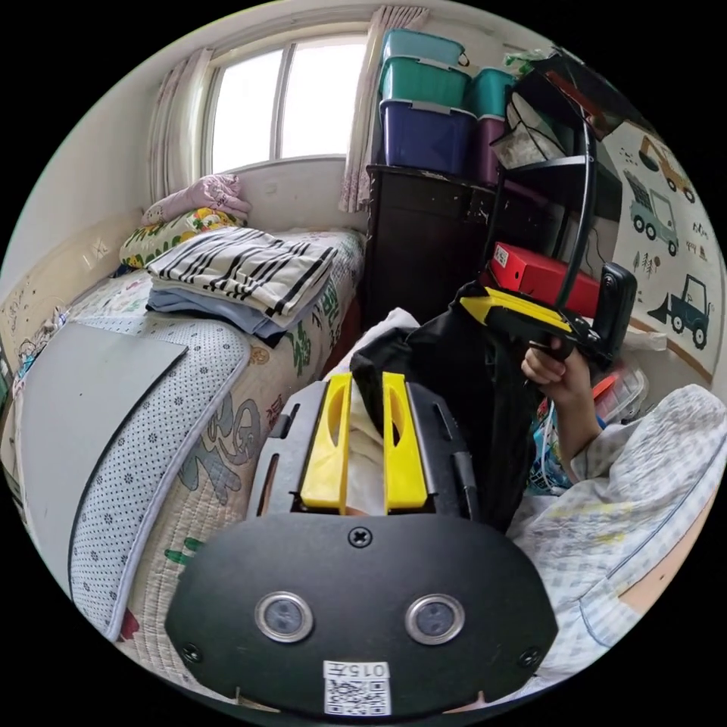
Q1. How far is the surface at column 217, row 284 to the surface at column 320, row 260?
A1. Straight line: 409 mm.

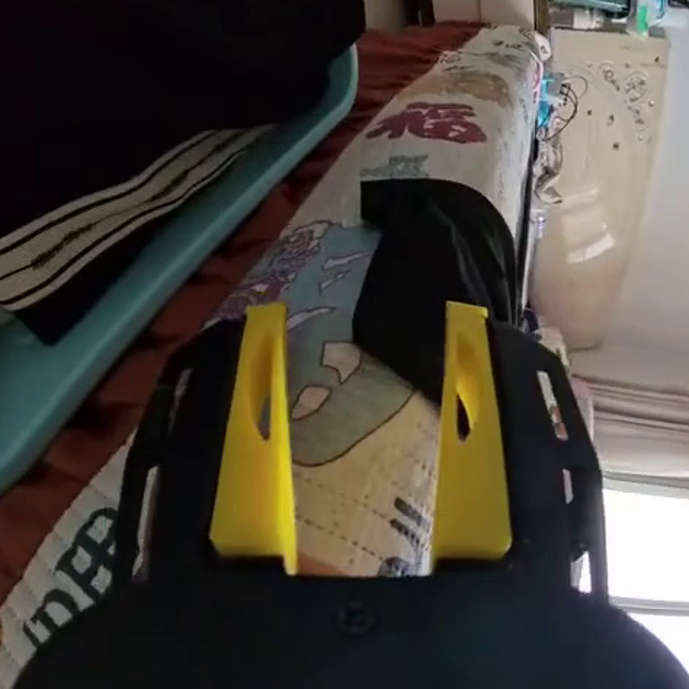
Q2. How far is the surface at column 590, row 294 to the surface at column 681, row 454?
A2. Straight line: 1740 mm.

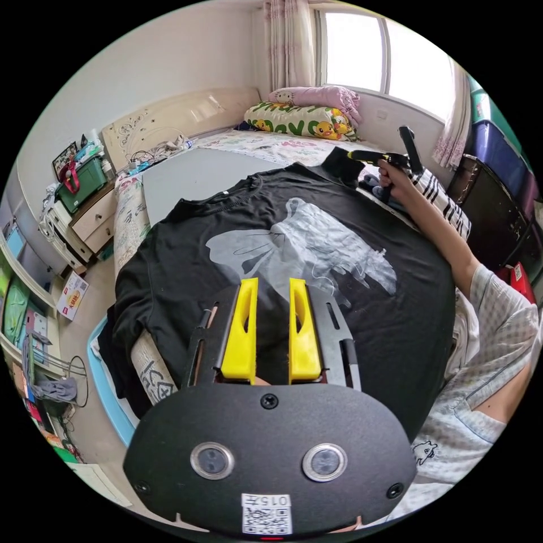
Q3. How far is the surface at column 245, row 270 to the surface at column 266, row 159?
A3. Straight line: 871 mm.

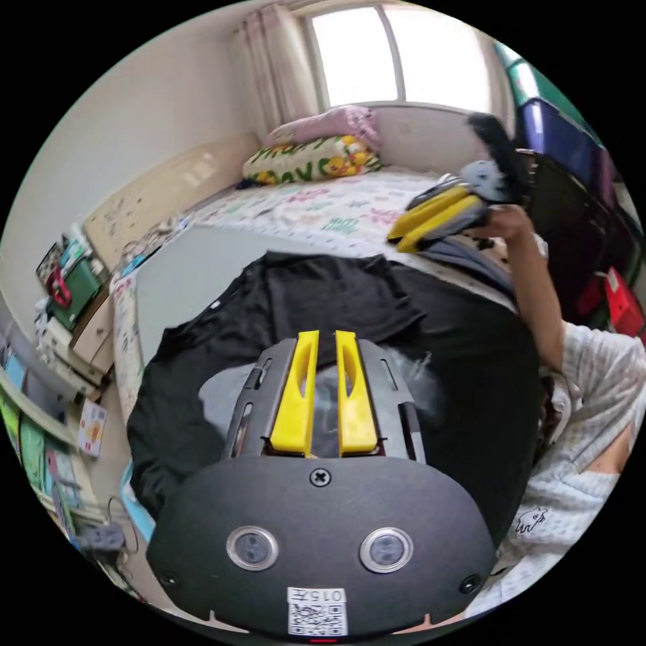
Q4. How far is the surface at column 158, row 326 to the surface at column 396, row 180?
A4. Straight line: 1915 mm.

